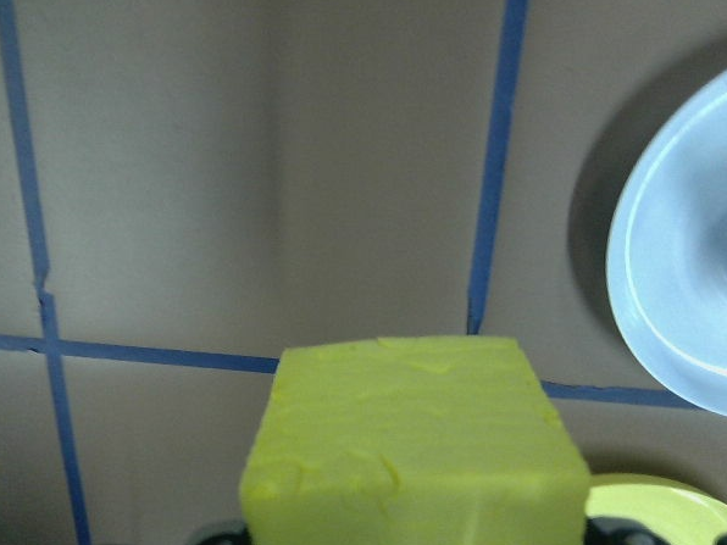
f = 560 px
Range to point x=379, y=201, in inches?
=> 11.4 inches
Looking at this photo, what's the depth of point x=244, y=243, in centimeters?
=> 30.5 centimeters
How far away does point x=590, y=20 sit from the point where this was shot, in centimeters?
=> 25.3 centimeters
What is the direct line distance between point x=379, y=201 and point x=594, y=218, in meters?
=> 0.108 meters
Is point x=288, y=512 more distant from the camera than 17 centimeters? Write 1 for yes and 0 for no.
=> 0
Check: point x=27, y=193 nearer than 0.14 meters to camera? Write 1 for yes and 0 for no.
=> 0
